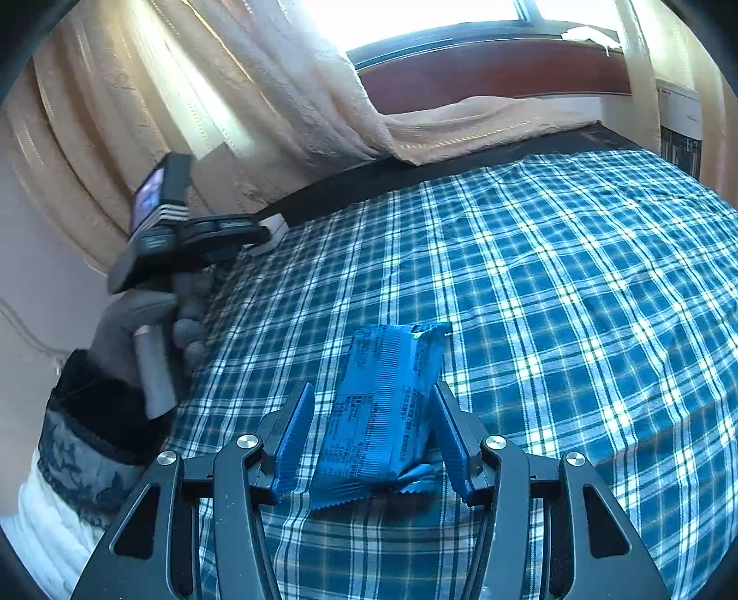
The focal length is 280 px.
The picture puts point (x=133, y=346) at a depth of 16.3 cm.
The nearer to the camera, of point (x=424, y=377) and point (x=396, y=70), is point (x=424, y=377).
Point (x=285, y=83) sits 24.2 cm from the camera.
